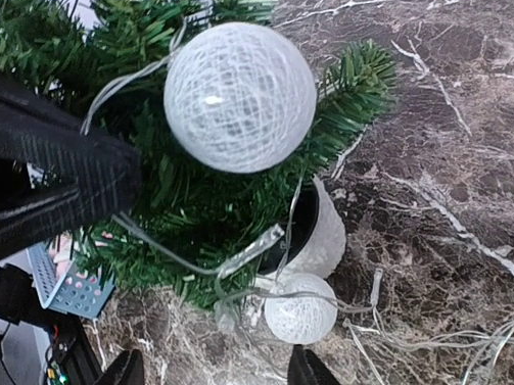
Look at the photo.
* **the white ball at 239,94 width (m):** 0.048
